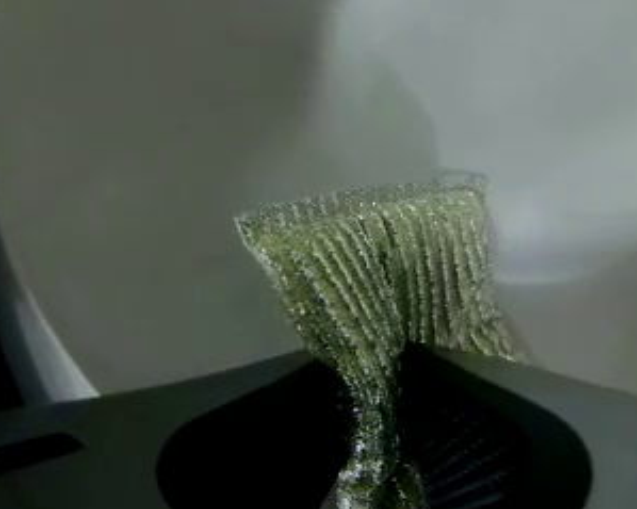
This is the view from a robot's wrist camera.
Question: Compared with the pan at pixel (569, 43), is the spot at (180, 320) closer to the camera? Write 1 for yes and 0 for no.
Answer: 0

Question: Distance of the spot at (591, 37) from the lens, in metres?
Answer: ~0.074 metres

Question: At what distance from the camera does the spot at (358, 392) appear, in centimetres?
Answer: ~10.0 centimetres

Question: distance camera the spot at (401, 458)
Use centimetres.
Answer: ~10.4 centimetres

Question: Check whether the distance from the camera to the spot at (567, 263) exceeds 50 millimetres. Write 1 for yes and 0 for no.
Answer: 1

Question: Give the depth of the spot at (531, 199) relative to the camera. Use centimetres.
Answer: ~10.2 centimetres

